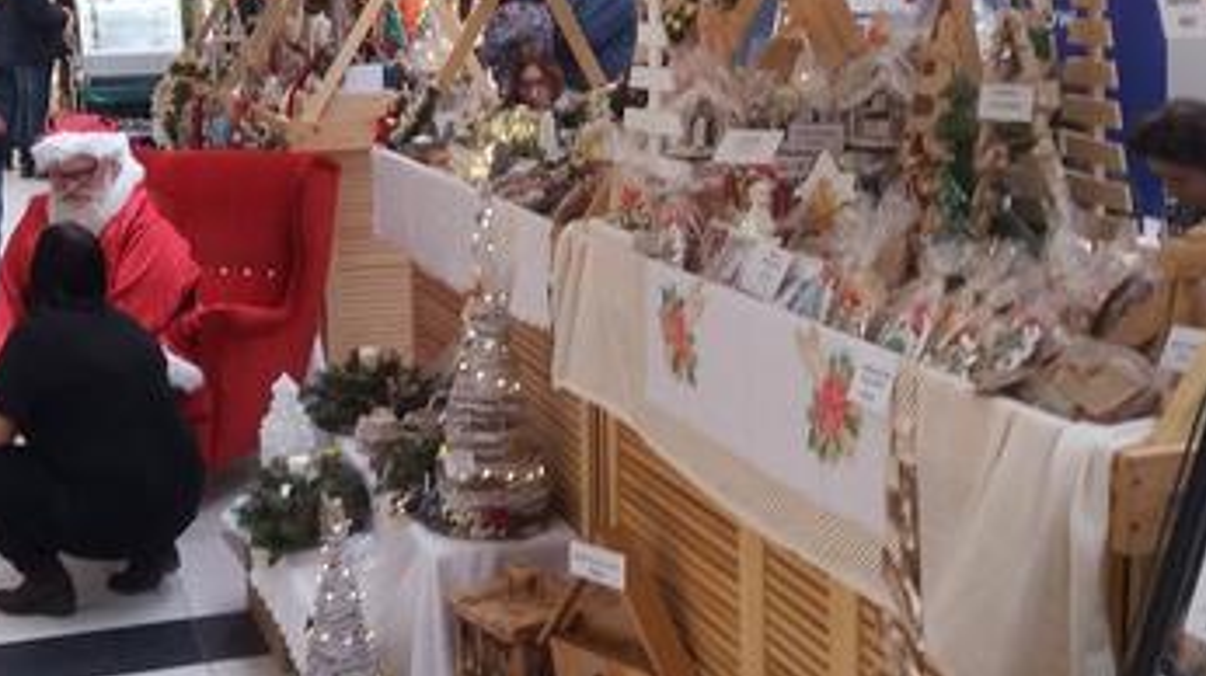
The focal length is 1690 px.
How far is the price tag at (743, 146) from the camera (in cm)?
267.5
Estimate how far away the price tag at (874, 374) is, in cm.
203.3
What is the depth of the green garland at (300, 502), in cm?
369.2
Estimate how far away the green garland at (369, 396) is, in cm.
420.7
